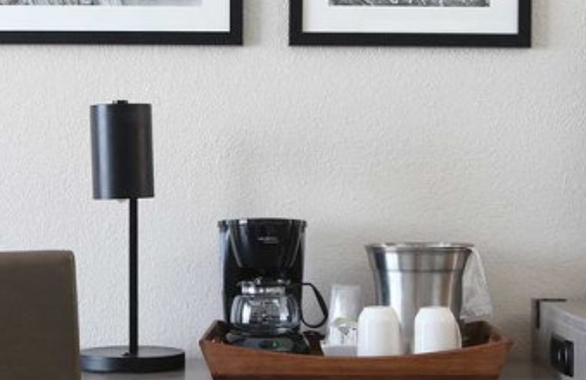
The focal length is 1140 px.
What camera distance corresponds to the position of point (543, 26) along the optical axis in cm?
217

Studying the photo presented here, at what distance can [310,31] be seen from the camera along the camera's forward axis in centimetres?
215

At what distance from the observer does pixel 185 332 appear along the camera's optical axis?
216 cm

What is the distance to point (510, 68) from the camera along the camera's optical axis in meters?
2.17

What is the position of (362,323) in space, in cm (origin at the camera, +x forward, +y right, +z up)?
(187, 11, -22)

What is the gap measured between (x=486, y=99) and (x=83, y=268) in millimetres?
827

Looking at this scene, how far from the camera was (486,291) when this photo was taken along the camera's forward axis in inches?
81.2

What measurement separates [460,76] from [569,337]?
0.59m

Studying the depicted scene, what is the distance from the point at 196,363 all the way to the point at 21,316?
0.63 meters

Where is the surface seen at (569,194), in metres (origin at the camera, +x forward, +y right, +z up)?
(2.18, 0.53, -0.01)

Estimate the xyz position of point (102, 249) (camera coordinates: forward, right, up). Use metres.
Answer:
(2.16, -0.36, -0.11)

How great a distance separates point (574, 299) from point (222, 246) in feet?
2.21

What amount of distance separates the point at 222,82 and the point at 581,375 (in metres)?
0.87

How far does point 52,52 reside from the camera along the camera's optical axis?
2162 mm

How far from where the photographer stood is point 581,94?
217 cm

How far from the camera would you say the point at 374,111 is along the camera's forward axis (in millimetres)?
2166

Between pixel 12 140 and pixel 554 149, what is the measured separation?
3.37ft

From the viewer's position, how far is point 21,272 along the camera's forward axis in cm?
143
